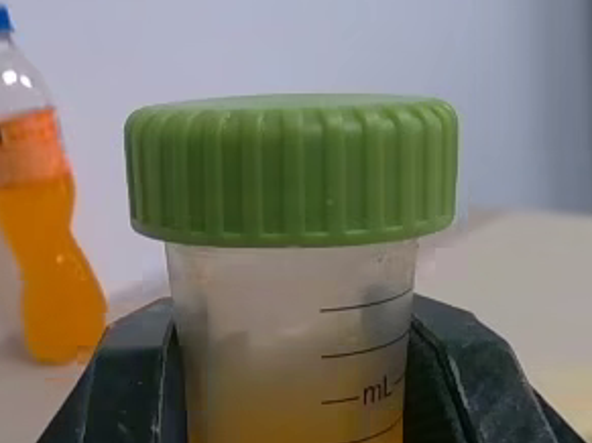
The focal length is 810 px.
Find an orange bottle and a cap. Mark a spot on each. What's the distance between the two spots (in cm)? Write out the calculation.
Orange bottle: pixel (29, 185), depth ≈ 54.9 cm
Cap: pixel (255, 171), depth ≈ 7.2 cm
Difference in the image plane ≈ 13.0 cm
Depth difference = 54.9 - 7.2 = 47.7 cm
Distance = √(difference in the image plane² + depth difference²) = √(13.0² + 47.7²) = 49.4 cm
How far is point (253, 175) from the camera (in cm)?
7.2
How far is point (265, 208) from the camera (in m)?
0.072
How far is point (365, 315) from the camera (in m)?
0.078
